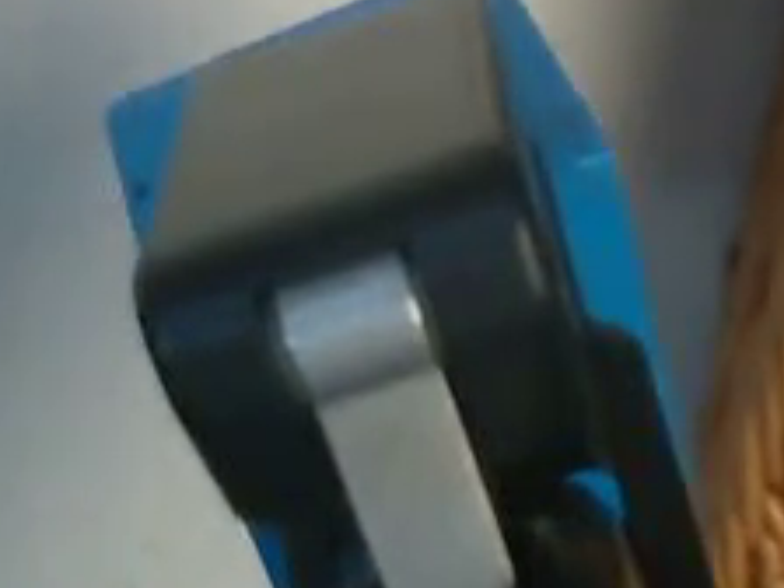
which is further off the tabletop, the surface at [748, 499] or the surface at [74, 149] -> the surface at [748, 499]
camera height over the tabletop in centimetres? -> 31.4 cm
